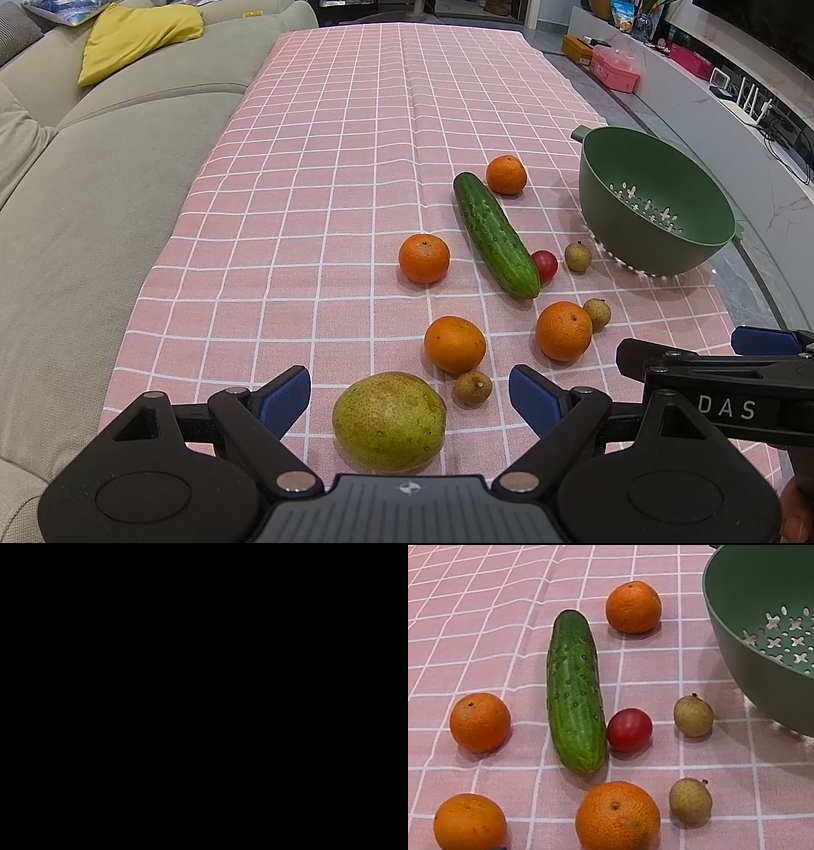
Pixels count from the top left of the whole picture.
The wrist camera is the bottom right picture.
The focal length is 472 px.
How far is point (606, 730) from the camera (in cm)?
30.7
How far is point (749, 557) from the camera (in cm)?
34.6
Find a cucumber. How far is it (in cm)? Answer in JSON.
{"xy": [576, 696], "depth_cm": 30.2}
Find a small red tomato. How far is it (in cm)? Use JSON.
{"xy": [629, 730], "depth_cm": 30.2}
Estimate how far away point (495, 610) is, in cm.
42.9
